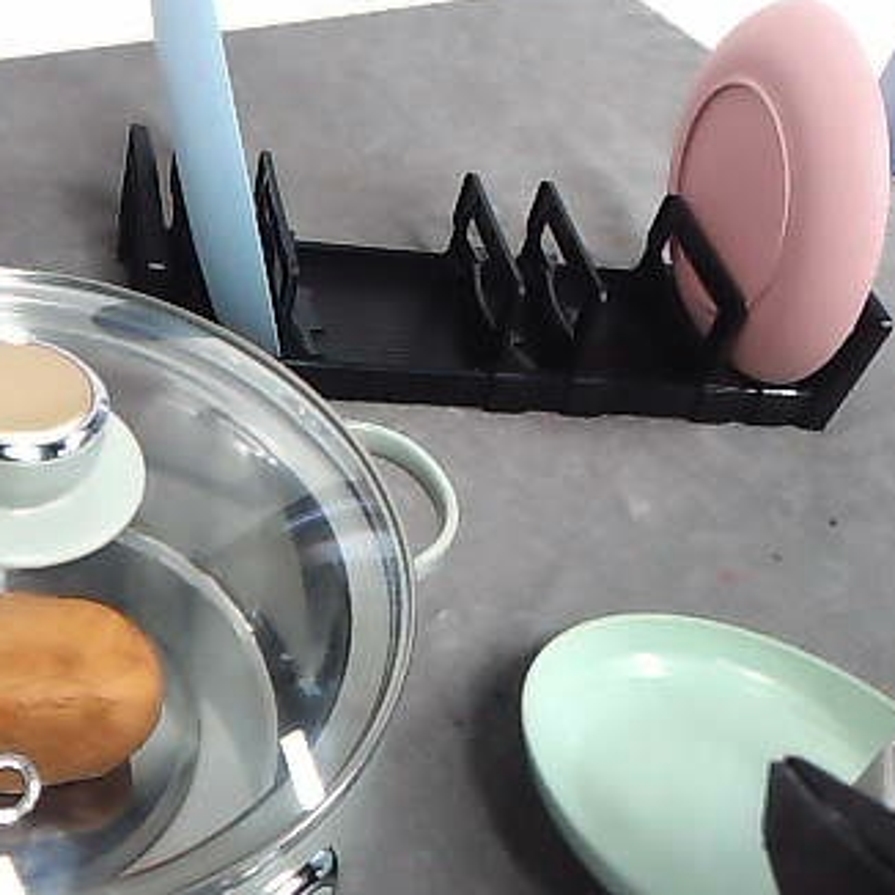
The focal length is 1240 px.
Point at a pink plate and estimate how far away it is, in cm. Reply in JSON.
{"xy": [781, 144], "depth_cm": 61.5}
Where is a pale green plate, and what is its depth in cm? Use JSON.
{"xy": [660, 717], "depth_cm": 55.0}
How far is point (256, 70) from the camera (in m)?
0.891
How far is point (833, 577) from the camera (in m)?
0.648
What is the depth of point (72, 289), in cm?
44.4
